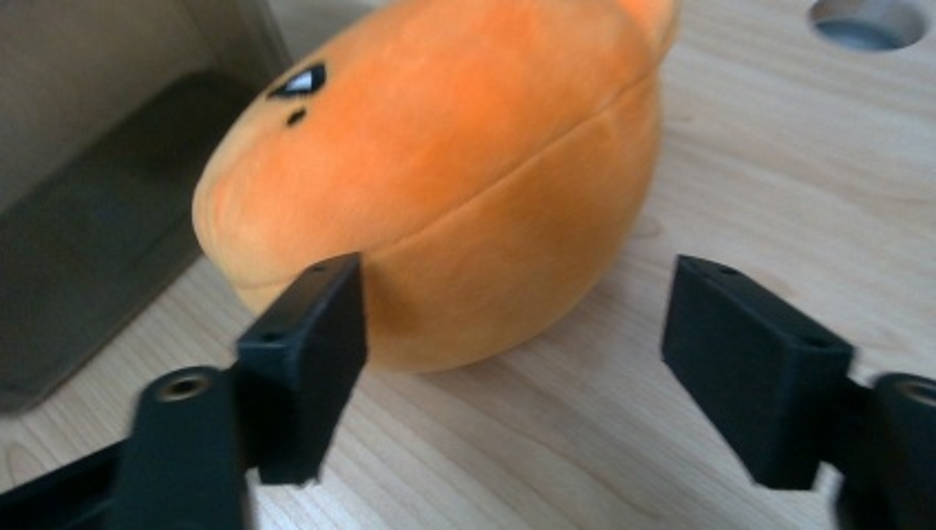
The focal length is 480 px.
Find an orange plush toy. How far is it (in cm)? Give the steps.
Location: (442, 151)
Edges: (199, 185), (647, 185)
Span in the image = 647 - 199 = 448 px
Physical span: about 11.0 cm
Distance = focal length * physical span / span in the image = 480 * 11.0 / 448 = 11.8 cm
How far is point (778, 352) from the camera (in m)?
0.068
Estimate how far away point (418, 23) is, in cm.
11.8
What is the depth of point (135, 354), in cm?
20.2
